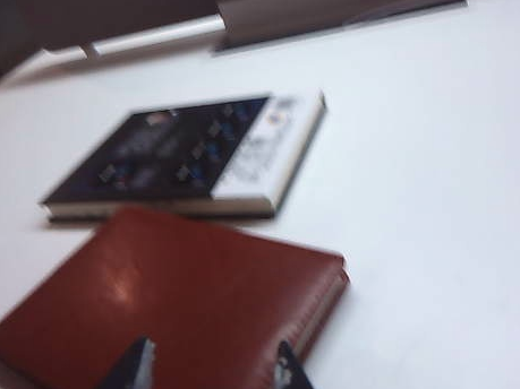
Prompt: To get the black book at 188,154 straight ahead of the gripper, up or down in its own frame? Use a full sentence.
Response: To aim directly at the black book at 188,154, the end effector must shift, in its own frame, down.

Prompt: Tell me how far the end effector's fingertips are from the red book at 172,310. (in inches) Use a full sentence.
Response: The gap from the gripper tips to the red book at 172,310 is around 9.5 inches.

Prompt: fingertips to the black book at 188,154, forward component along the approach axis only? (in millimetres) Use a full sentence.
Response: The axial distance from the jaws to the black book at 188,154 is 343 millimetres.

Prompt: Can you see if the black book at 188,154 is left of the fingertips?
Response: Yes.

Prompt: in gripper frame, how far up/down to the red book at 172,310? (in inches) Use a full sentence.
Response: The up/down move of the end effector in its own frame that lines it up with the red book at 172,310 is 7.0 inches down.

